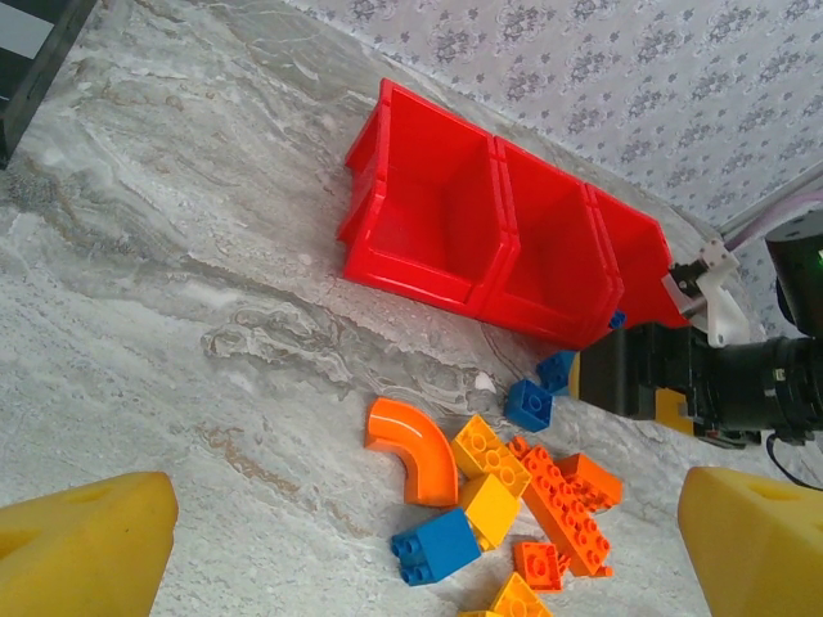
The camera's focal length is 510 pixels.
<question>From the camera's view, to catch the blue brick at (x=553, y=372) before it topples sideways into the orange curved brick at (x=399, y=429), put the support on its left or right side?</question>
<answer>Left</answer>
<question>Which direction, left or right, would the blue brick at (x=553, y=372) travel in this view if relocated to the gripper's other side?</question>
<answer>Left</answer>
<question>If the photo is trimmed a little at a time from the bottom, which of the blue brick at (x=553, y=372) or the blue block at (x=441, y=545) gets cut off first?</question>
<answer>The blue block</answer>
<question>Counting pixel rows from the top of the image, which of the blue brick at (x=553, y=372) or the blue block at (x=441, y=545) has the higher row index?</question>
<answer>The blue block</answer>
